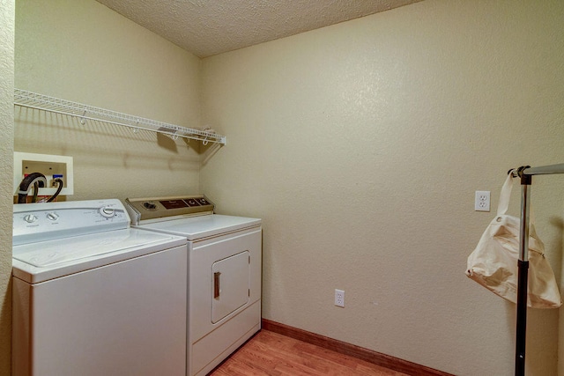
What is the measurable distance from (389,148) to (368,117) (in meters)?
0.26

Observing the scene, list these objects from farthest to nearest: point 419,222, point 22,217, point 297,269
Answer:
point 297,269
point 419,222
point 22,217

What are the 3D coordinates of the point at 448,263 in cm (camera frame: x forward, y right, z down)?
(157, 102, 46)

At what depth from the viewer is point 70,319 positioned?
0.96 m

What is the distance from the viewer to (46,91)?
58.3 inches

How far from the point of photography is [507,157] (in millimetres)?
1435

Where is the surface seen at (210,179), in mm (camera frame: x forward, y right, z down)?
(2449, -680, -83)

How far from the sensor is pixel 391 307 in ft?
5.67

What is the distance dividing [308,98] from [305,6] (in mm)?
579

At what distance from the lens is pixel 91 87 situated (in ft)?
5.52

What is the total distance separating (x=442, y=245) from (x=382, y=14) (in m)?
1.55

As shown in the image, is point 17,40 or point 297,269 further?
point 297,269

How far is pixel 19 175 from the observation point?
4.39 feet

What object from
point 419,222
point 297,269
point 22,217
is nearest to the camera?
point 22,217

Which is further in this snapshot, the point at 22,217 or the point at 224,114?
the point at 224,114

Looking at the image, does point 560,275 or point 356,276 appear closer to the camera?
point 560,275

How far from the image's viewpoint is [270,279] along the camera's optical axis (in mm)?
2162

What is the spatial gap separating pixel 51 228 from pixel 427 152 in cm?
214

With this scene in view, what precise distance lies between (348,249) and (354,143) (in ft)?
2.48

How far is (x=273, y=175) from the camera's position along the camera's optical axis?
83.7 inches

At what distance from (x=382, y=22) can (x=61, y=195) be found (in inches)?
90.2

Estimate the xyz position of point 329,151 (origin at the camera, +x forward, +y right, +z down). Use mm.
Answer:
(1911, 349, -274)

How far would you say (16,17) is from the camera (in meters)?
1.35
